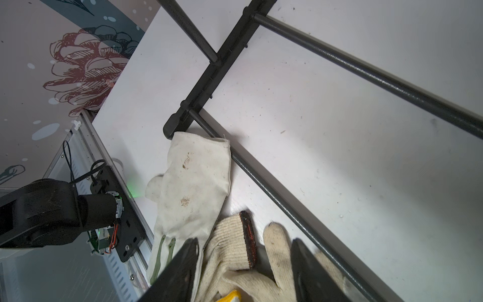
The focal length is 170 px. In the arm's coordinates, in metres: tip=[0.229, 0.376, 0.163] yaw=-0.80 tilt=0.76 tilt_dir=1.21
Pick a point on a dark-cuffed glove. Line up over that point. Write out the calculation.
Dark-cuffed glove: pixel (230, 246)
Going straight down, the gripper lands at: (282, 213)
Gap right in the picture ≈ -0.077 m
Gap up in the picture ≈ -0.046 m
Picture right, in the arm's axes = (cos(yaw), sin(yaw)) = (cos(-0.80), sin(-0.80)) = (0.697, -0.717)
Picture up, in the arm's axes = (-sin(yaw), cos(yaw)) = (0.717, 0.697)
Move = gap right × picture right + gap up × picture up = -0.077 × (0.697, -0.717) + (-0.046) × (0.717, 0.697) = (-0.087, 0.023) m
Target = tip + move = (0.229, 0.376) + (-0.087, 0.023) = (0.142, 0.399) m
Length of the move = √((-0.087)² + 0.023²) = 0.090 m
Lined up before the move (within 0.02 m)? 0.090 ≥ 0.02, so no
